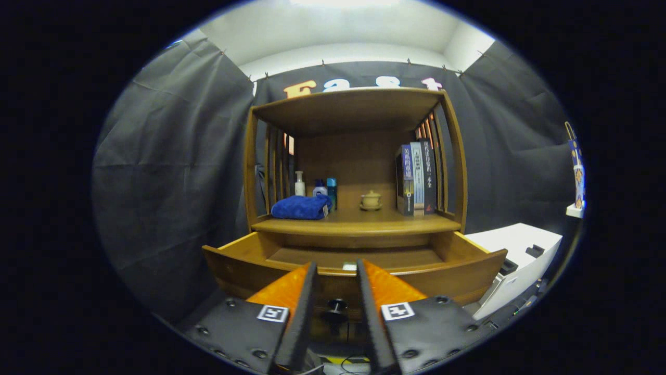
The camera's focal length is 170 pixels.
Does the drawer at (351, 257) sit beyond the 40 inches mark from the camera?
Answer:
no
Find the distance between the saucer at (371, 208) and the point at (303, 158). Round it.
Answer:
roughly 16 inches
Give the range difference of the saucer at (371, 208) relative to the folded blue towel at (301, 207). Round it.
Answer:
My estimate is 4 inches.
